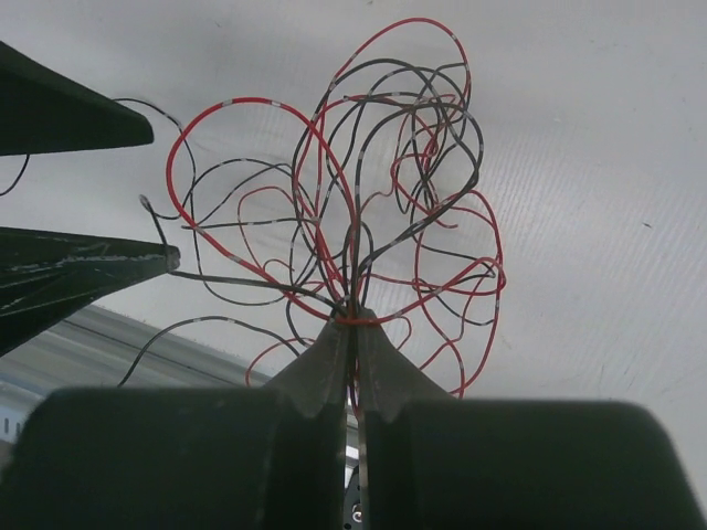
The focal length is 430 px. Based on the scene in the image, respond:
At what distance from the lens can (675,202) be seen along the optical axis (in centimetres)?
25.8

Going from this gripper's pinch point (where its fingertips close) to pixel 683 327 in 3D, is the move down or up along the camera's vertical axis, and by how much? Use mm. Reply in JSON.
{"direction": "down", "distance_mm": 23}

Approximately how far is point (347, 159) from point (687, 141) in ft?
0.66

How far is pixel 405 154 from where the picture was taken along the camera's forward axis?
0.920 ft

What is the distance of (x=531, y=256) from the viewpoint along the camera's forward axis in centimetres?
27.9

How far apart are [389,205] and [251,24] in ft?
0.49

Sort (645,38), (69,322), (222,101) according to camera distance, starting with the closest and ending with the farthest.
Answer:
(645,38), (222,101), (69,322)

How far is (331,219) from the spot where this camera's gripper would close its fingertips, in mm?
158

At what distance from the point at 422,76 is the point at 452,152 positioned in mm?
50

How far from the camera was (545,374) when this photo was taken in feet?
0.97

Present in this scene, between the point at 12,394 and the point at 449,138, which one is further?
the point at 12,394

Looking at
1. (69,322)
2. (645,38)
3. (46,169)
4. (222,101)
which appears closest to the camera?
(645,38)

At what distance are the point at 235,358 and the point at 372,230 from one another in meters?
0.15

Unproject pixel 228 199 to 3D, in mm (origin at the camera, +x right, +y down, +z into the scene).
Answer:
(-95, -46, 309)

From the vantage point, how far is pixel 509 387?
0.30 m

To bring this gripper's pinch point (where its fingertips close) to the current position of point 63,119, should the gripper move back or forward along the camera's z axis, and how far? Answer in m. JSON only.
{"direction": "forward", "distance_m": 0.020}

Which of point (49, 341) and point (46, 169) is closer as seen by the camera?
point (46, 169)

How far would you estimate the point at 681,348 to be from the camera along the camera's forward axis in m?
0.28

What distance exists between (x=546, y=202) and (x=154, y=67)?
27.8 cm

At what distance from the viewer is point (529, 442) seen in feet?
0.11

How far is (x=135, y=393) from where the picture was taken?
0.116ft

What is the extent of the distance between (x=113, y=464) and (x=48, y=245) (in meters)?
0.14

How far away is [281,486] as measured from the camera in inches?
1.66

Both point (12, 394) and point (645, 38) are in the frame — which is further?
point (12, 394)

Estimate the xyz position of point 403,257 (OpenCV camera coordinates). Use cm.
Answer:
(2.9, -0.4, 29.6)

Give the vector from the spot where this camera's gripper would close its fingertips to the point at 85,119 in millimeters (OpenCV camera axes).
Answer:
(-110, -76, 24)

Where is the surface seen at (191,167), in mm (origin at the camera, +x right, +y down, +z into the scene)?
(-121, -69, 308)
